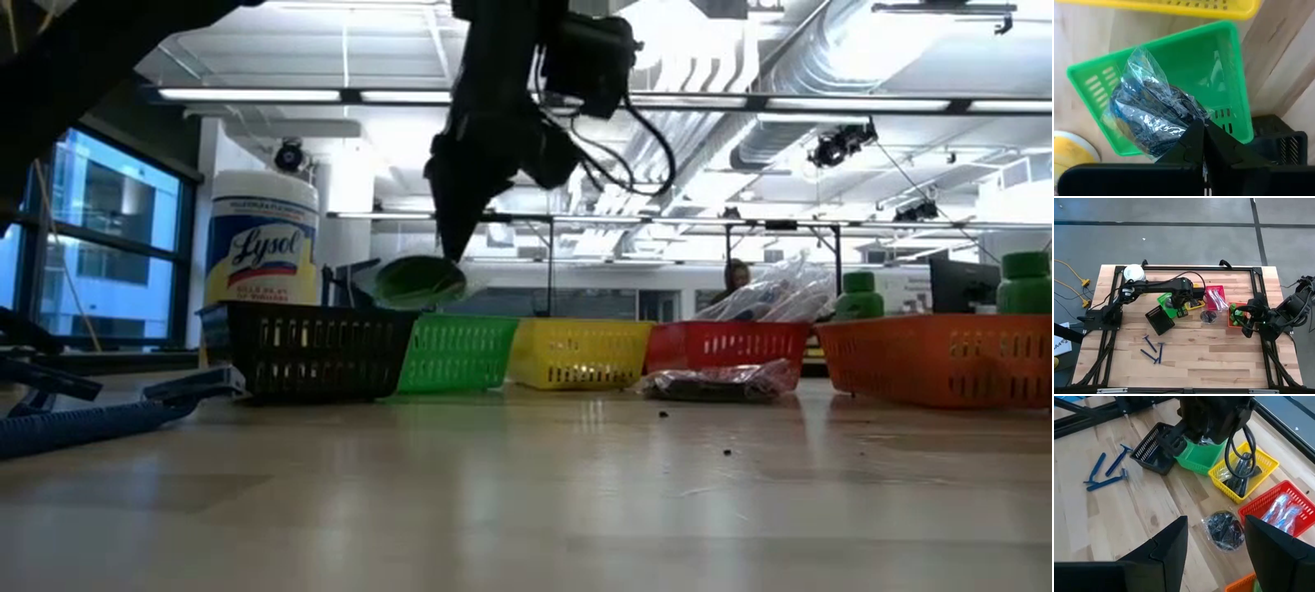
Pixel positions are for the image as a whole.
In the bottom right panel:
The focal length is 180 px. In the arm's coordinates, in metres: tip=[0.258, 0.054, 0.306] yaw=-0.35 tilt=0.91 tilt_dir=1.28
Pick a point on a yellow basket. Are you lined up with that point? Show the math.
Yellow basket: pixel (1244, 473)
Where the gripper would land if it went straight down: (1217, 579)
Offset right in the picture ≈ 0.081 m
Offset up in the picture ≈ 0.252 m
Picture right, in the arm's axes = (cos(yaw), sin(yaw)) = (cos(-0.35), sin(-0.35)) = (0.939, -0.343)
Picture up, in the arm's axes = (-sin(yaw), cos(yaw)) = (0.343, 0.939)
Move = offset right × picture right + offset up × picture up = 0.081 × (0.939, -0.343) + 0.252 × (0.343, 0.939) = (0.162, 0.209) m
New position = tip + move = (0.258, 0.054) + (0.162, 0.209) = (0.420, 0.263) m
Distance to move = √(0.162² + 0.209²) = 0.264 m
Lined up (within 0.02 m)? 0.264 ≥ 0.02, so no
